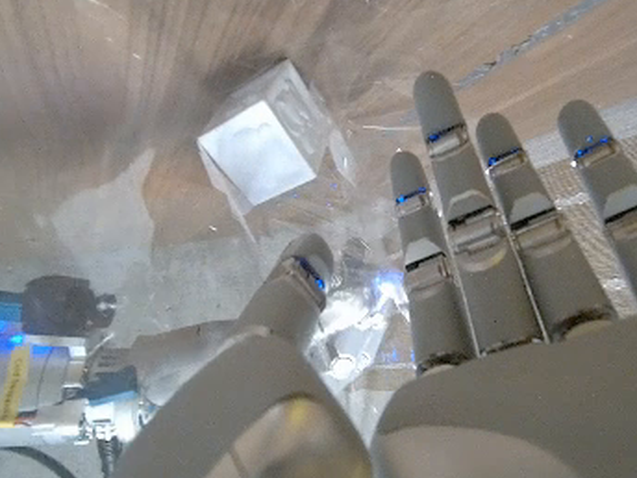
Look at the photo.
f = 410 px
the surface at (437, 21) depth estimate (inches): 10
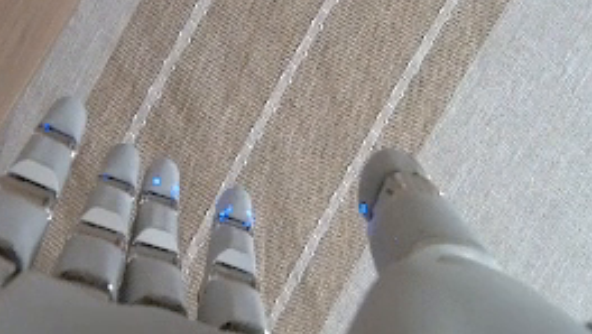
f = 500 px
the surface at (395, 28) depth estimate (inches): 21
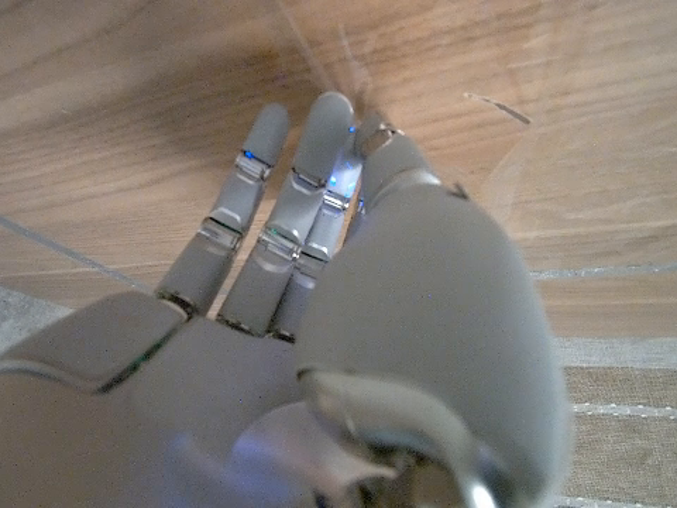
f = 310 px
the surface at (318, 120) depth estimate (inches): 5
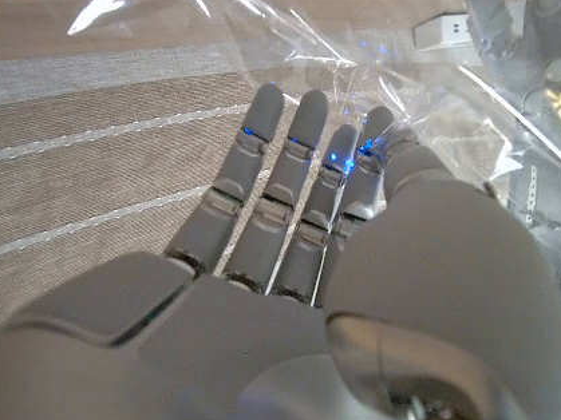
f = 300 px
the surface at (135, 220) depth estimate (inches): 19
